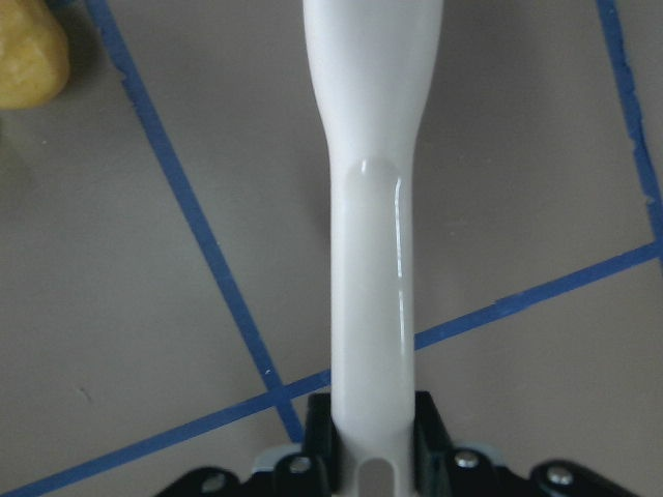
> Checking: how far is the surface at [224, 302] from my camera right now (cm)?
The depth is 26.9cm.
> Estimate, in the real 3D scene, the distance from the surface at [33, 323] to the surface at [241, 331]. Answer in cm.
About 11.5cm apart.
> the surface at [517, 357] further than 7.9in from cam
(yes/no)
yes
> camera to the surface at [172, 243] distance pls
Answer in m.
Roughly 0.260m.
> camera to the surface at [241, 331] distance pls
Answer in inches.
The surface at [241, 331] sits about 10.8in away.
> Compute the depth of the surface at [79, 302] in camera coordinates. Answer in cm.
26.4cm from the camera.
